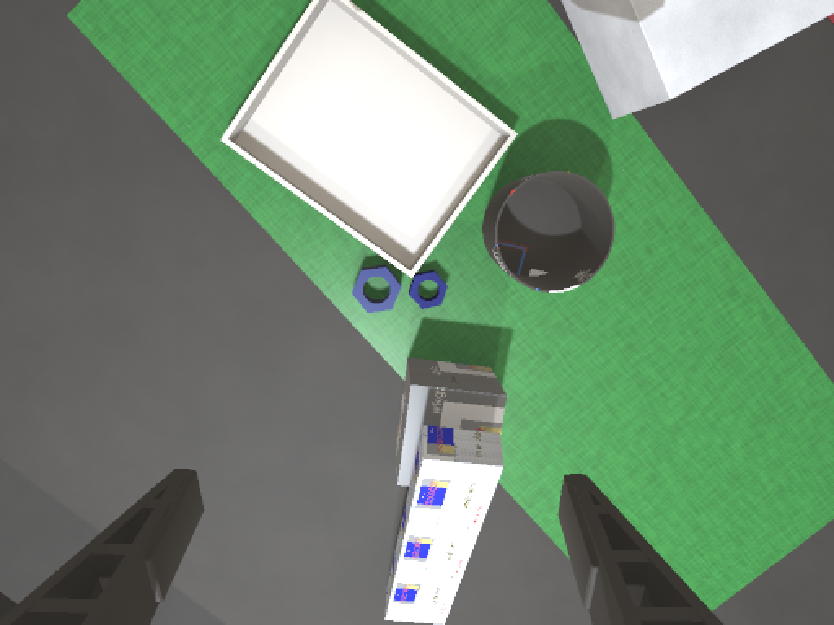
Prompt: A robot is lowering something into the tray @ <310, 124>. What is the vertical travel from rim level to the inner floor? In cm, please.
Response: 2.0 cm

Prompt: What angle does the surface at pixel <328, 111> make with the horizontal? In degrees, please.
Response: 0°

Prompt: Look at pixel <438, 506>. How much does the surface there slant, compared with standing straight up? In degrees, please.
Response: 62°

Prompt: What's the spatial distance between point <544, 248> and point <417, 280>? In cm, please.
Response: 10.1 cm

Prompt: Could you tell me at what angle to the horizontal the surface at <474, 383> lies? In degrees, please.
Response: 90°

